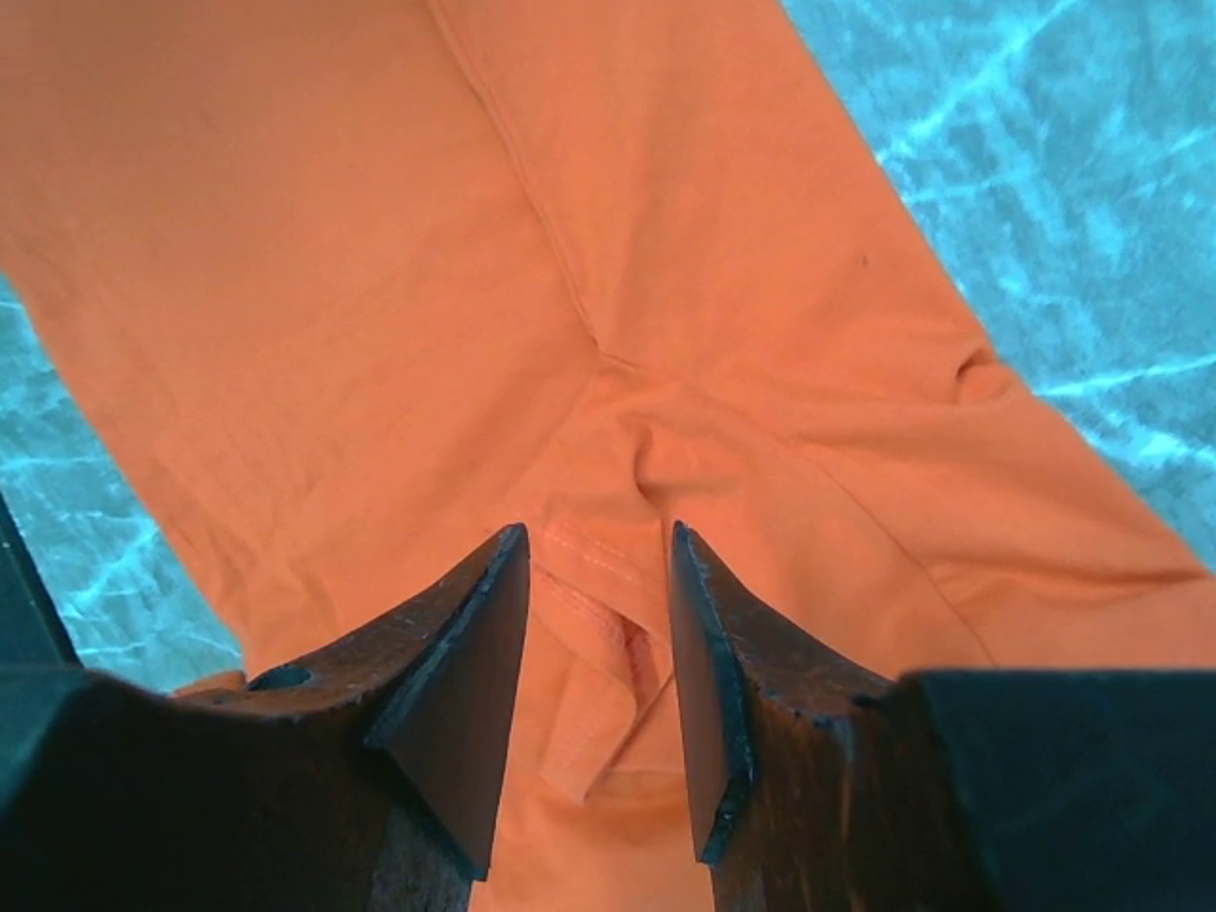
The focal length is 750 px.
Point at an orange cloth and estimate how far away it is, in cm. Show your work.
Pixel: (390, 280)
Edge pixels: (224, 620), (859, 140)
Size in pixels = sqrt((859 - 224)^2 + (620 - 140)^2) = 796 px
Physical size: about 30.7 cm
Distance = focal length * physical size / size in pixels = 750 * 30.7 / 796 = 28.9 cm
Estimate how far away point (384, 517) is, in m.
0.300
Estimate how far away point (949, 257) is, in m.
0.268
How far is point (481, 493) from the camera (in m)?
0.295
